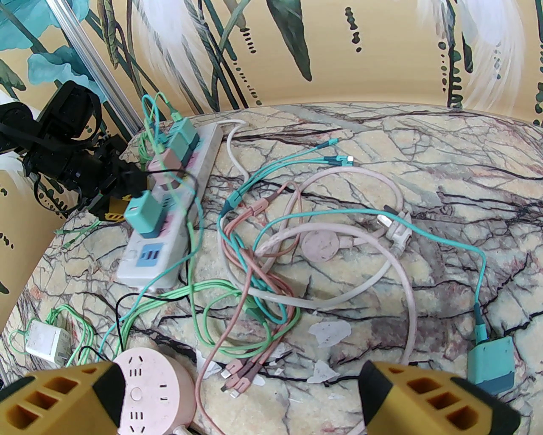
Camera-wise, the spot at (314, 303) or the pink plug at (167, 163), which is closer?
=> the spot at (314, 303)
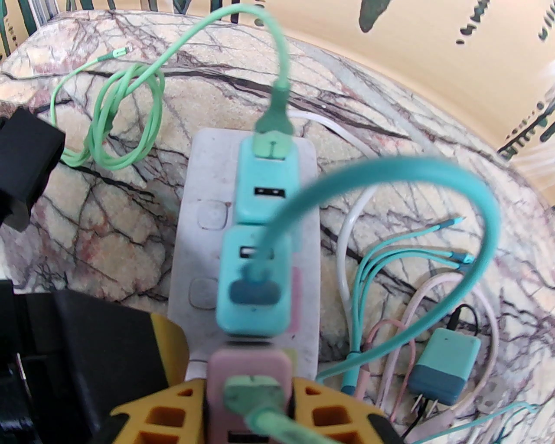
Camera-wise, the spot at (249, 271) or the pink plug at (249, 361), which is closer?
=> the pink plug at (249, 361)
